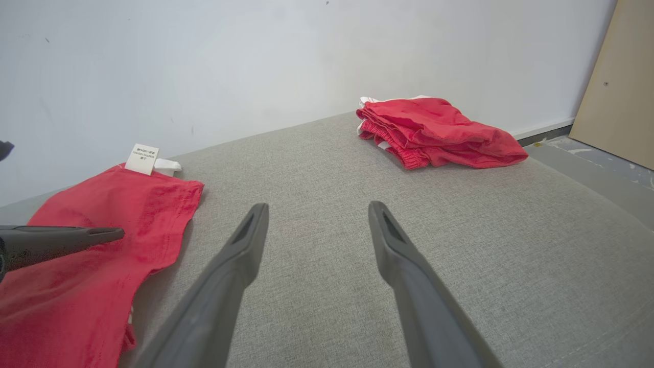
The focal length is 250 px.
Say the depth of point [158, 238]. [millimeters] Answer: 232
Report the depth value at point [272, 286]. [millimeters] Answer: 202
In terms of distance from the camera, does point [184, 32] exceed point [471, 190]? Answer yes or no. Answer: yes
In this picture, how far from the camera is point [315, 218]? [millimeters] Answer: 252
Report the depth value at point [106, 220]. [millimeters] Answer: 234
